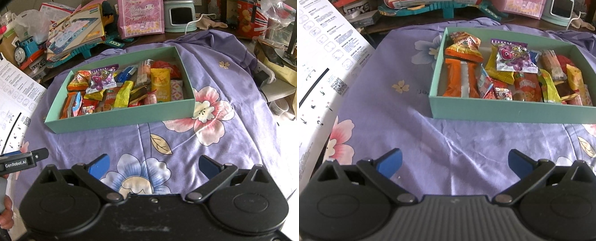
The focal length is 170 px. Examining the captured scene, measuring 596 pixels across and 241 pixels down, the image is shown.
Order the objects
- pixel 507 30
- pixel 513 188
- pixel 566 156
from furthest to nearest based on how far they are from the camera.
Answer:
pixel 507 30, pixel 566 156, pixel 513 188

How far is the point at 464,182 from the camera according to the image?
0.226 m

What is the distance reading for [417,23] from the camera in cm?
50.1

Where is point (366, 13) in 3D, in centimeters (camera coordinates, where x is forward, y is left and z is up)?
(51.7, 33.7, 42.8)

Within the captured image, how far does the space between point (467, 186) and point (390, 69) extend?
0.305 metres

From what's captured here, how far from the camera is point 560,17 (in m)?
0.478

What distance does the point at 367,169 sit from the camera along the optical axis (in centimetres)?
8.2

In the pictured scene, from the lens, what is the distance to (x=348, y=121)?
0.299m

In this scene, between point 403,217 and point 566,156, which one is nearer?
point 403,217

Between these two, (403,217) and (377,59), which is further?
(377,59)

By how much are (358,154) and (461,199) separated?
254 mm

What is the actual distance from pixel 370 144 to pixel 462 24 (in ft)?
1.416

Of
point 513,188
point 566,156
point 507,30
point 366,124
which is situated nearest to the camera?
point 513,188

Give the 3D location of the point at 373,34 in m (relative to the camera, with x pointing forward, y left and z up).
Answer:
(0.518, 0.280, 0.315)

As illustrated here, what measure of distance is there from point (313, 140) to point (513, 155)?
42.8 cm

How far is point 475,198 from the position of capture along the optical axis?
0.063 meters

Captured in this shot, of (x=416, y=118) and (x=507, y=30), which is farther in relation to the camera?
(x=507, y=30)

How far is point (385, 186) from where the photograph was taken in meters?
0.069

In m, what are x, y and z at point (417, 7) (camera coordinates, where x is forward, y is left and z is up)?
(0.458, 0.106, 0.378)

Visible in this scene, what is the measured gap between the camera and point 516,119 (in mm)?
268

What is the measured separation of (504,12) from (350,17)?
619 millimetres

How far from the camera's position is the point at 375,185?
7.0 cm

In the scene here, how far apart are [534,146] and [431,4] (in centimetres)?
52.5
